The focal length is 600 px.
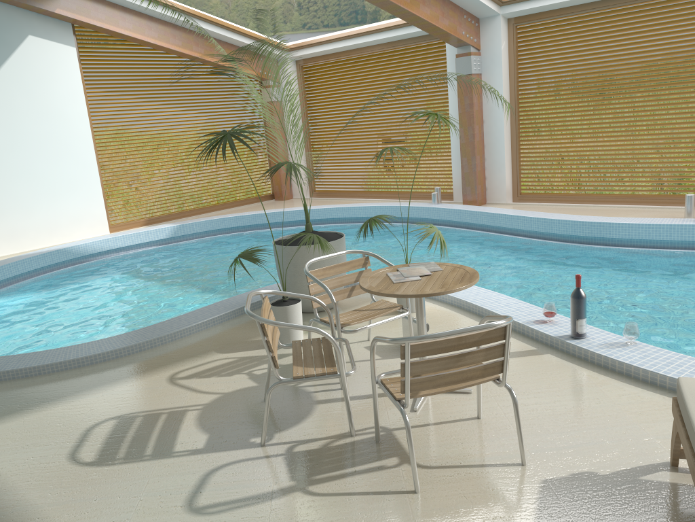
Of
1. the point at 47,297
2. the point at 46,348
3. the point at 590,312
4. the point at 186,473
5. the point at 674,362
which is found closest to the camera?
the point at 186,473

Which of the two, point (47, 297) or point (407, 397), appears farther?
point (47, 297)

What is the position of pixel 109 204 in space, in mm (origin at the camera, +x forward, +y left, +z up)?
(18269, 7220, 1720)

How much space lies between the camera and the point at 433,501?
2636 millimetres

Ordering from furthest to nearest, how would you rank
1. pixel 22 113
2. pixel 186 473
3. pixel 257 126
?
pixel 22 113, pixel 257 126, pixel 186 473

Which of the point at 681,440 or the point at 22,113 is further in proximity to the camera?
the point at 22,113

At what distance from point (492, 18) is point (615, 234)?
4250mm

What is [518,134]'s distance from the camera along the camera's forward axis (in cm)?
1013

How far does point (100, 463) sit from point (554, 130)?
29.0 ft

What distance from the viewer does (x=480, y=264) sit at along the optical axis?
298 inches

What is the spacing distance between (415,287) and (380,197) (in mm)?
9214

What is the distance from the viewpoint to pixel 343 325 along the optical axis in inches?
153

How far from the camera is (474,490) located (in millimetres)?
2685

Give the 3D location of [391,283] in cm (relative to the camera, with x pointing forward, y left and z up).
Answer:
(347, -26, -13)

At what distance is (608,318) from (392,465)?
321 centimetres

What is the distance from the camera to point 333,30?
18.0 metres

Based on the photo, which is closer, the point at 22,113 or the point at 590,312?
the point at 590,312

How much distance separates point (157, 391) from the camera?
4.04 metres

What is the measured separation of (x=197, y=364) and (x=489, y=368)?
2.43 m

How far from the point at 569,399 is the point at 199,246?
26.7ft

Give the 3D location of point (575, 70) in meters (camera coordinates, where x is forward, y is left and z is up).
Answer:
(9.48, -3.60, 3.00)

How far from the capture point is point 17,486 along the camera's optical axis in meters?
3.06

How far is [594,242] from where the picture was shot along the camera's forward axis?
8.00m
